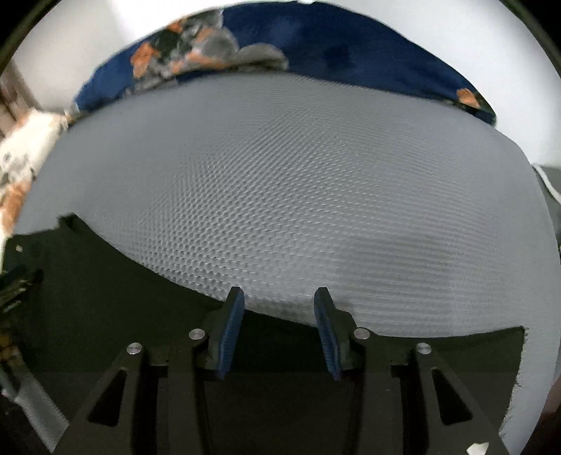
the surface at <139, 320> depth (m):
0.13
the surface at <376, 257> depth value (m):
0.15
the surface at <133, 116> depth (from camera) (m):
0.26
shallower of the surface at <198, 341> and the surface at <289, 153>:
surface at <198, 341>
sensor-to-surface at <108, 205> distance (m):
0.19
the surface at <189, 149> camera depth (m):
0.21
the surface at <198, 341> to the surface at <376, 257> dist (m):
0.13
